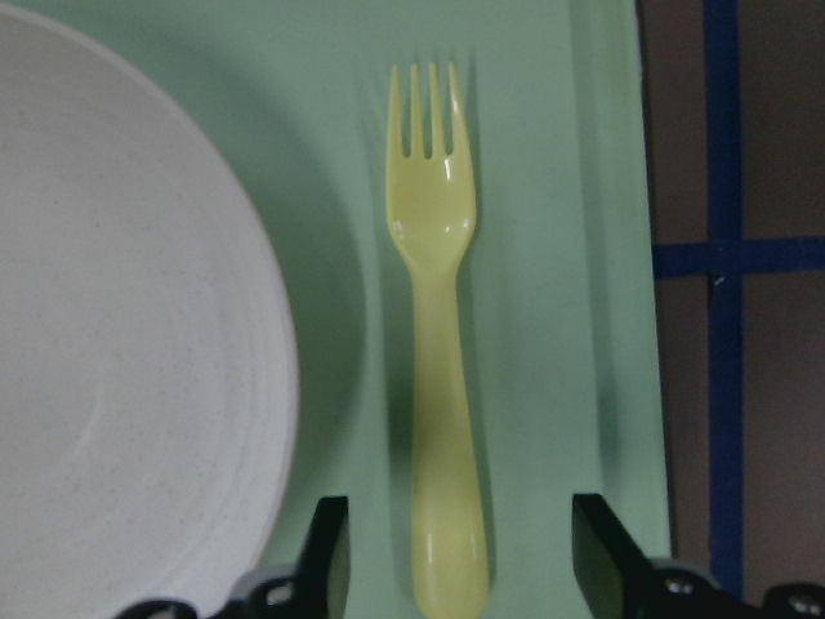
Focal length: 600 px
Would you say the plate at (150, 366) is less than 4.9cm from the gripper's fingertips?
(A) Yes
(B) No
B
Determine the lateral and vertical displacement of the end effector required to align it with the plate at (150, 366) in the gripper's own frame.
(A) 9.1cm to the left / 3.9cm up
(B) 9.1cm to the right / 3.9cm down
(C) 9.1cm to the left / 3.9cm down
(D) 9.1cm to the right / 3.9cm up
A
